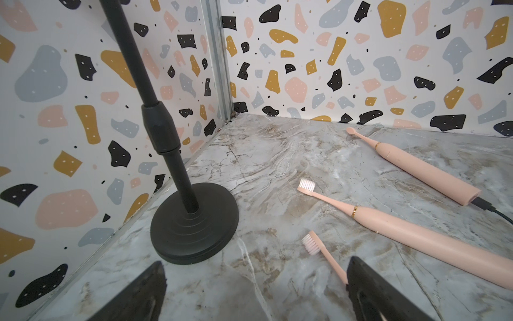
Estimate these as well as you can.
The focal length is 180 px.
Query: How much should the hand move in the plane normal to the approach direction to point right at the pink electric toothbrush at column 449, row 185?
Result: It's 26.0 centimetres right and 3.9 centimetres down.
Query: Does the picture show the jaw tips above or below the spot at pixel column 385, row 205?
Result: In the picture, the jaw tips are below the spot at pixel column 385, row 205.
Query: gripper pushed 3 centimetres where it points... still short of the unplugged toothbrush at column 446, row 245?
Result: Yes.
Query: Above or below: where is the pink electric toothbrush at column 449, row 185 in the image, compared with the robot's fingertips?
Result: The pink electric toothbrush at column 449, row 185 appears above the robot's fingertips in the image.
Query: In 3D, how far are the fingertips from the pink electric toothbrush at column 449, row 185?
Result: 29.8 centimetres, roughly.
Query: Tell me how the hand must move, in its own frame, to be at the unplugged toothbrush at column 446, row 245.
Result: Go 19.2 centimetres right, 5.7 centimetres down and 6.4 centimetres forward.
